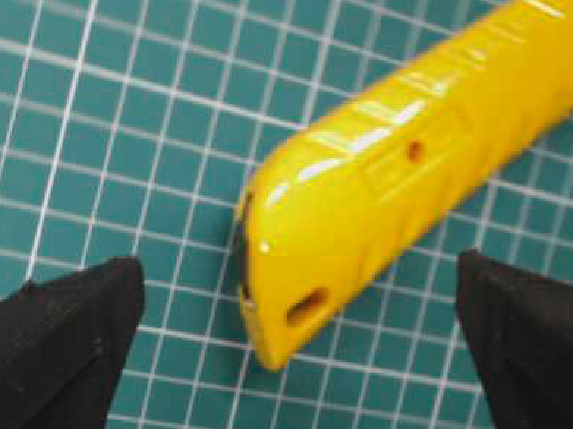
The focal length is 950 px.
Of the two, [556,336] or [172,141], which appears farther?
[172,141]

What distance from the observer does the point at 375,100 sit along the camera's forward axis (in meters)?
0.196

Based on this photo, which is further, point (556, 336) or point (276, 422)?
point (276, 422)

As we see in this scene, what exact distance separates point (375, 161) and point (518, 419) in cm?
7.4

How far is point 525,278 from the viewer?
0.137 m

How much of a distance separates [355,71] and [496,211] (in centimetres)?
4.8

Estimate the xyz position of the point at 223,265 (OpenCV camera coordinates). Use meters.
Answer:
(-0.014, 0.011, 0.204)

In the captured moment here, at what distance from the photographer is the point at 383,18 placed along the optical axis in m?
0.208

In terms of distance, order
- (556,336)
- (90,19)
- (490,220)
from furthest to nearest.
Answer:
(490,220)
(90,19)
(556,336)

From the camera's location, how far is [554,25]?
205 millimetres

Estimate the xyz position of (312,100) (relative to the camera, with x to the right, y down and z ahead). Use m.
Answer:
(0.006, -0.025, 0.206)

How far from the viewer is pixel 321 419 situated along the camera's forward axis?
21.5cm

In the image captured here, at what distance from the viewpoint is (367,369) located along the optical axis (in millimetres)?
217

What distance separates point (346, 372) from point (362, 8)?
81 millimetres

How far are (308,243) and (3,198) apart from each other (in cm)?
6.1

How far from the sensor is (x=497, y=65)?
0.200 metres

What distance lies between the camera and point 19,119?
18.8 centimetres

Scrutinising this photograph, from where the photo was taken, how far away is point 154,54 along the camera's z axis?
19.4cm

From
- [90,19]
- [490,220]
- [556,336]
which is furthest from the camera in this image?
[490,220]

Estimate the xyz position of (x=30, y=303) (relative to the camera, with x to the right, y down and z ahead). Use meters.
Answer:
(-0.031, 0.011, 0.115)

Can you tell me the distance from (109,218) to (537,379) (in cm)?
10.2

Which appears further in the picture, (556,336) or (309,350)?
(309,350)

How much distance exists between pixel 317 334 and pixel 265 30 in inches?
2.65
